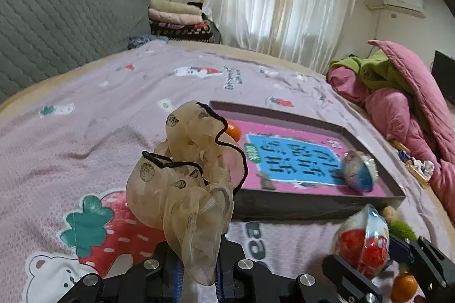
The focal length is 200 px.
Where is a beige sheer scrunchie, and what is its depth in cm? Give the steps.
Position in the image: (181, 187)
Endpoints: (132, 172), (233, 203)
Size in the image = √((233 - 132)² + (203 - 172)²) = 106 px
True size ≈ 5.0 cm
Depth = focal length × true size / size in the image = 200 × 5.0 / 106 = 9.4 cm
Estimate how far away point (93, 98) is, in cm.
34.5
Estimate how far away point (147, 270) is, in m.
0.073
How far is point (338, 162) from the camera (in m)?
0.281
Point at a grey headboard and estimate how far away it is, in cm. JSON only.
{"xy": [66, 27], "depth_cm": 48.1}
